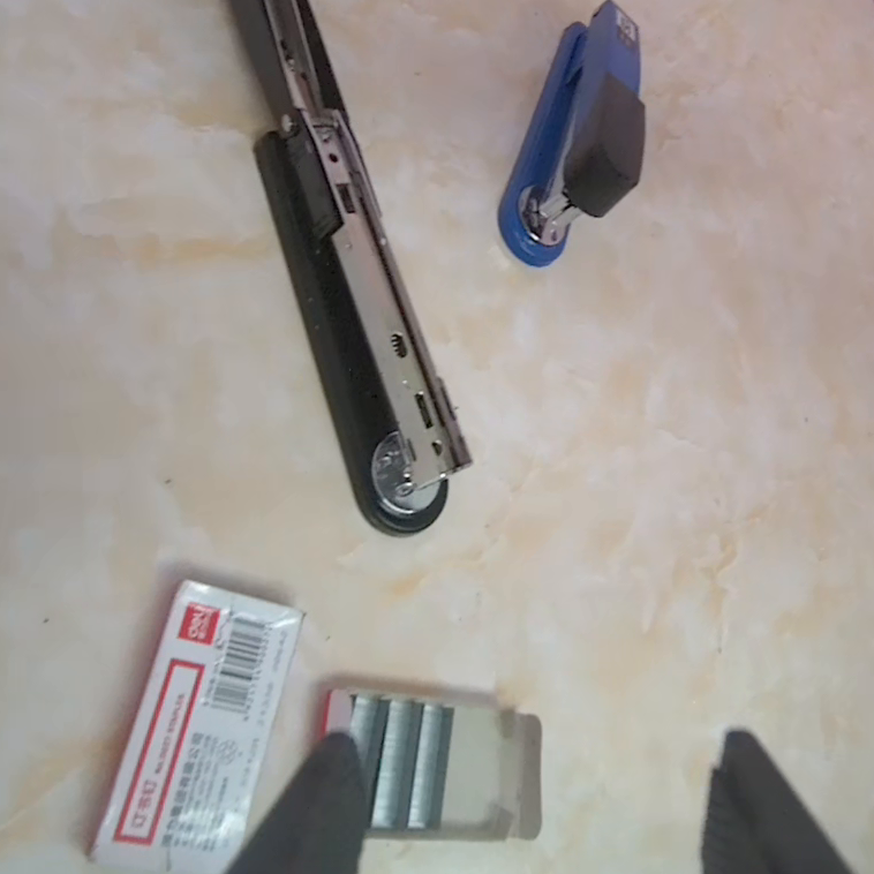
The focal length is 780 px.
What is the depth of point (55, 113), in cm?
26.1
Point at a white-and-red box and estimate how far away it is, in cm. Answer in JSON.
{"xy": [181, 803], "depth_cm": 21.3}
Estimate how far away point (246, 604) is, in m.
0.239
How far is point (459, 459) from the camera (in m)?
0.279
